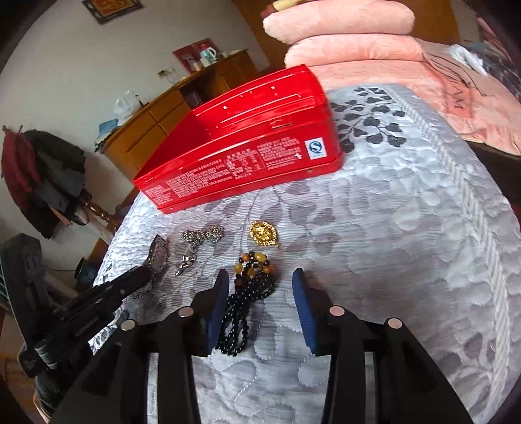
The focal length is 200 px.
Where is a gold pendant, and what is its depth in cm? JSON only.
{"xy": [263, 231], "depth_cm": 16.2}
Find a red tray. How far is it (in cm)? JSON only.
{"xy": [270, 131], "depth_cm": 14.9}
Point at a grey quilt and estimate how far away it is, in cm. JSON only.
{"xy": [411, 233], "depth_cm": 10.8}
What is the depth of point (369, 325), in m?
0.070
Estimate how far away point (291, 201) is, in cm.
17.6
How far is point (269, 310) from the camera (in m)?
0.124
